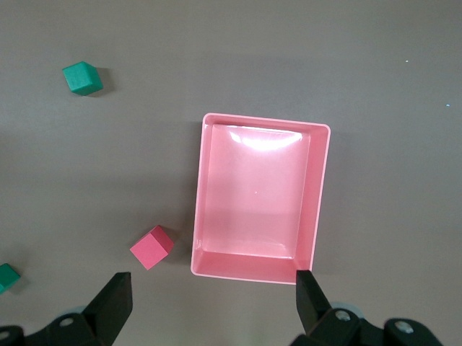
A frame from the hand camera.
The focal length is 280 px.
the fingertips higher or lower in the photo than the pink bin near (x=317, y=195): Lower.
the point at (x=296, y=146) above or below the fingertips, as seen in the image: Above.
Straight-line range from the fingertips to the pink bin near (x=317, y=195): 419 mm.
